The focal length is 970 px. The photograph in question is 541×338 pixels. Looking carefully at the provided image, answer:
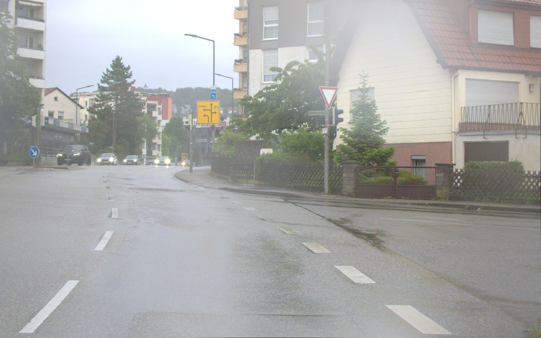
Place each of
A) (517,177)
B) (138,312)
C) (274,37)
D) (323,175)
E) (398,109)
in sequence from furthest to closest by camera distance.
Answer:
(274,37), (398,109), (323,175), (517,177), (138,312)

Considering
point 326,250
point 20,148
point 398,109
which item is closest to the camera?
point 326,250

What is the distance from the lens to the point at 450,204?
26820 millimetres

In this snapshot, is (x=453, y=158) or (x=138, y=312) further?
(x=453, y=158)

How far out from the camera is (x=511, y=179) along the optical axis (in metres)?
27.5

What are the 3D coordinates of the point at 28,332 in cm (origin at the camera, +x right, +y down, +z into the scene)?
(-198, 137, 793)

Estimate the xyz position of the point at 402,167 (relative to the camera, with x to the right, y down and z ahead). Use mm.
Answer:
(4159, 52, 29983)

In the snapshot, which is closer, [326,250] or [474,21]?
[326,250]

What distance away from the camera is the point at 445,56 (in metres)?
33.2

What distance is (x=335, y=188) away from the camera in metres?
31.6

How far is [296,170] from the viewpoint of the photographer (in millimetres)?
33852

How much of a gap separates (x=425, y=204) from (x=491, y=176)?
7.63 ft

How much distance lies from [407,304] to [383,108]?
75.3 feet

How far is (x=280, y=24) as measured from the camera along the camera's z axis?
212 feet

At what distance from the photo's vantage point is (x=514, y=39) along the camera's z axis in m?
34.4

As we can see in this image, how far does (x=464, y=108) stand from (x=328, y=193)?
566 cm

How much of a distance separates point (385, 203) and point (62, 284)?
17.9m

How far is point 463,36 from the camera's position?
33.4 meters

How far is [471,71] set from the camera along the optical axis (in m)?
32.6

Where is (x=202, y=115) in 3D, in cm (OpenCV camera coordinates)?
(-431, -324, 6253)

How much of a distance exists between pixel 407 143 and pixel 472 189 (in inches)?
275

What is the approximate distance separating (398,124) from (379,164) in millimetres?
3820
